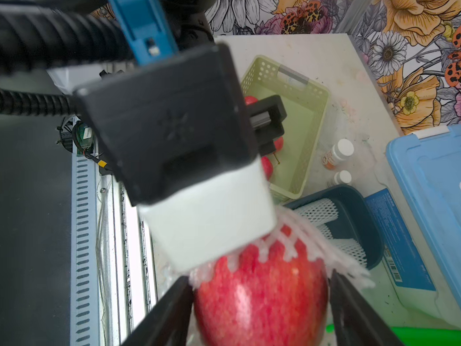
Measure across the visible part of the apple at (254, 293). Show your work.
Physical size ~ 5.3 cm
Endpoints: (194, 293), (328, 293)
Size in the image = 328 - 194 = 134 px
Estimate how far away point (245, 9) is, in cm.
66.0
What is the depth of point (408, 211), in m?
0.41
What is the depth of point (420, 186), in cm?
38.6
